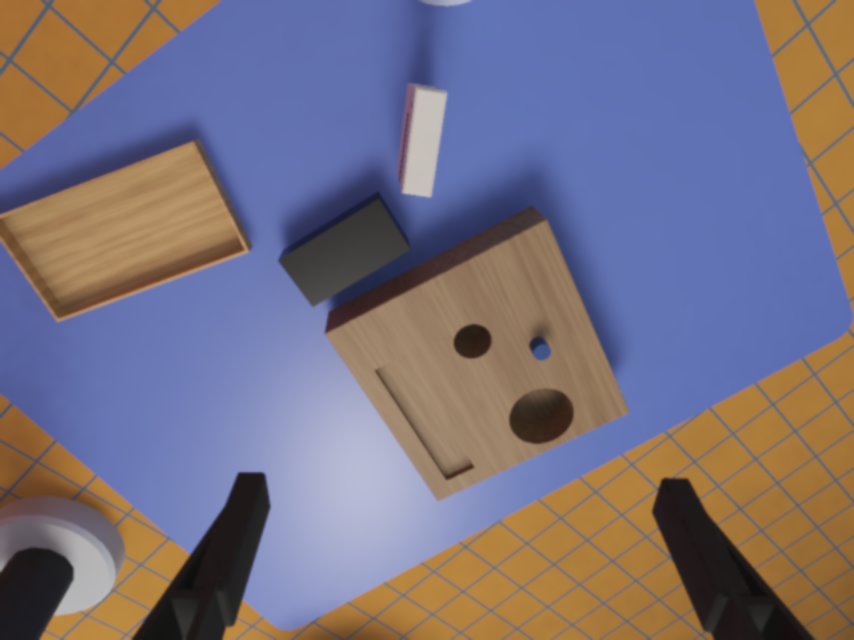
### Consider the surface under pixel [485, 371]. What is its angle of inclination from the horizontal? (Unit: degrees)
0

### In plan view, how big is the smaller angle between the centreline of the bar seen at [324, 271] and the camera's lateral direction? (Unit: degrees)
30

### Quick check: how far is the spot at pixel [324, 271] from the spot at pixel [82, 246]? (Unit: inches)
5.2

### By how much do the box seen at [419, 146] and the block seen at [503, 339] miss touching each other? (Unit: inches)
1.8

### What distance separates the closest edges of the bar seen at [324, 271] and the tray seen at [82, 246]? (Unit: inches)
0.6

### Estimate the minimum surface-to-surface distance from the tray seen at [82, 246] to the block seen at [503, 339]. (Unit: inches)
2.2

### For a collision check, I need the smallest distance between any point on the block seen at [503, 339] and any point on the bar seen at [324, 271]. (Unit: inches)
0.5

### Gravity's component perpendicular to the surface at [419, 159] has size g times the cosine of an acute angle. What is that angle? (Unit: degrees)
0

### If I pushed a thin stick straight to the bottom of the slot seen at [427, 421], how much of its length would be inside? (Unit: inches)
0.2

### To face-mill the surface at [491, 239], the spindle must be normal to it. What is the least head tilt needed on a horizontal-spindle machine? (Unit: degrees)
1

